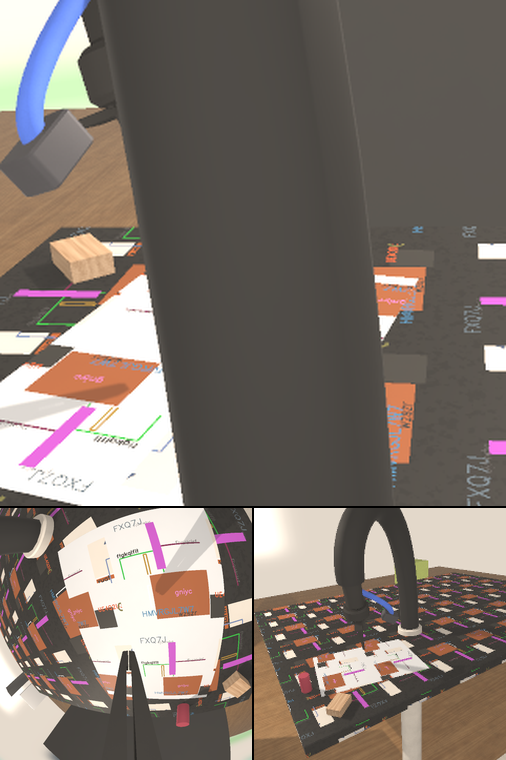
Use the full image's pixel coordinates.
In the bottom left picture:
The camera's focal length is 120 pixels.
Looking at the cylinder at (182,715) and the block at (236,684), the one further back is the cylinder.
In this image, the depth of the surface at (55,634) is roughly 211 mm.
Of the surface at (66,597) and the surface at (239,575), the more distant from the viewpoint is the surface at (66,597).
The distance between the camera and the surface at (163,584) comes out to 116 mm.
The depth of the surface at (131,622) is 149 mm.
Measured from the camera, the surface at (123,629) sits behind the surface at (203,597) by 50 mm.
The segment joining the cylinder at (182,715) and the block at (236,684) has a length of 112 mm.
